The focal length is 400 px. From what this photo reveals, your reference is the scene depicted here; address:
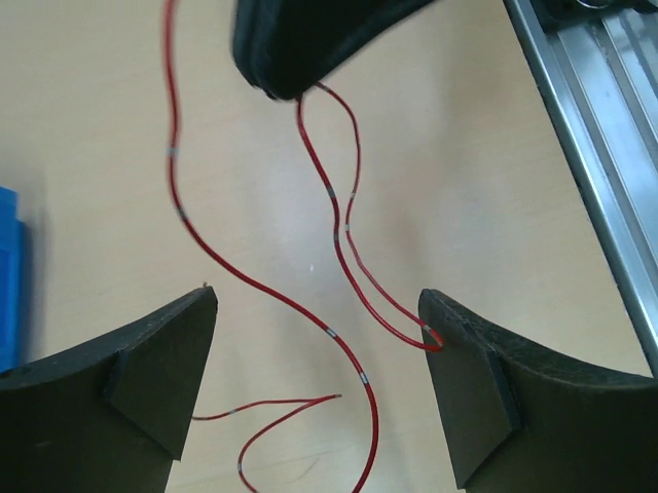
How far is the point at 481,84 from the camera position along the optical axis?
27.4cm

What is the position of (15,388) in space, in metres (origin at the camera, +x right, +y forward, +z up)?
(-0.048, 0.060, -0.021)

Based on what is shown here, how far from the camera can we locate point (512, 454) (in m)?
0.077

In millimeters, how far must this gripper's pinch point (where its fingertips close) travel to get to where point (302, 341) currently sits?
120

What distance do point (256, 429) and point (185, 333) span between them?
0.159 meters

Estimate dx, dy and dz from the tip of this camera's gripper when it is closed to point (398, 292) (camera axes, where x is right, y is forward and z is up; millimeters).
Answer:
(48, 109, -9)

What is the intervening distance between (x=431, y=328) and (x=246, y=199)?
185 mm

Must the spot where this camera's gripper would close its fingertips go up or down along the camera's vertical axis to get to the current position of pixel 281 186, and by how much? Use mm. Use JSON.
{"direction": "up", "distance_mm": 62}

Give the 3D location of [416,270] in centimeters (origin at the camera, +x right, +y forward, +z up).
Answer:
(5.5, 25.9, -1.2)

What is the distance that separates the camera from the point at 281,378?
259 millimetres

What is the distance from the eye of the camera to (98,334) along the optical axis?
0.924ft

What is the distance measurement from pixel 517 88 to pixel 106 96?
309mm

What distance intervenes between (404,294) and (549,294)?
88 mm

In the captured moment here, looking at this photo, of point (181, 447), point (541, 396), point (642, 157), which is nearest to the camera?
point (541, 396)

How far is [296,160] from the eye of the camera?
28.4 centimetres

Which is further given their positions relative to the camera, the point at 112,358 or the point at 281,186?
the point at 281,186

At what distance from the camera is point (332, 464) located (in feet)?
0.807

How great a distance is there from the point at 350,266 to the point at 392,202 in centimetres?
5.1

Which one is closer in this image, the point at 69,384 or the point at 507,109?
the point at 69,384

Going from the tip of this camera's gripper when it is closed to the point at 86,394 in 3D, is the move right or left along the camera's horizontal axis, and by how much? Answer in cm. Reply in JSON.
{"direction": "left", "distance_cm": 4.0}

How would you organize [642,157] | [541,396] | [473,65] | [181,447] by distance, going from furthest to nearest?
1. [473,65]
2. [642,157]
3. [181,447]
4. [541,396]

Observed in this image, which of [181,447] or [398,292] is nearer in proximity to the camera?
[181,447]

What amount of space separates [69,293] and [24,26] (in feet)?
0.782

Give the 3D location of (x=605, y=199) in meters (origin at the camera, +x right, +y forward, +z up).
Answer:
(0.170, 0.248, 0.033)

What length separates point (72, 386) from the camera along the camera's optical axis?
71 mm

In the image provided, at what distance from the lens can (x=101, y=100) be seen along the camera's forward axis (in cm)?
31.6

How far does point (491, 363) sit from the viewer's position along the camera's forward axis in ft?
0.283
